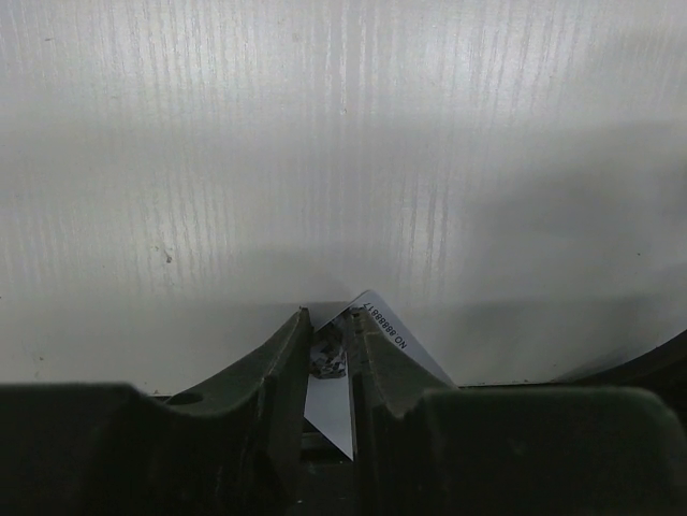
hand lateral shift for the pale grey credit card = left 0.001 m
the pale grey credit card depth estimate = 0.165 m
